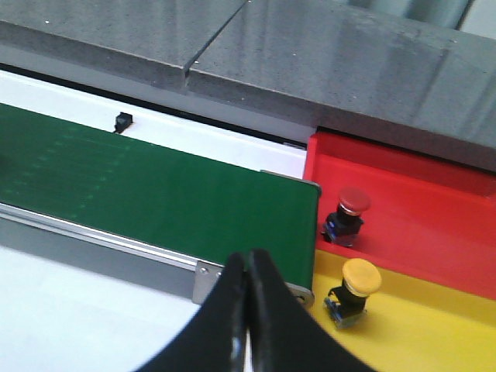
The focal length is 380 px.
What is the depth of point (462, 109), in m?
0.638
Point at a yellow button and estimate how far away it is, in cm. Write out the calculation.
Position in the image: (360, 274)
Endpoints: (351, 259), (370, 293)
Apparent span = √((370 - 351)² + (293 - 259)²) = 39 px
Real span ≈ 3.6 cm
Depth = focal length × real span / apparent span = 380 × 3.6 / 39 = 35.1 cm
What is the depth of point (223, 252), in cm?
37.0
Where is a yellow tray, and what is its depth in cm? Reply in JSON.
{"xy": [422, 325], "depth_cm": 42.2}
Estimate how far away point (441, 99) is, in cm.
65.4
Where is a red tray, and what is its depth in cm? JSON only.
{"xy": [429, 228], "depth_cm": 54.3}
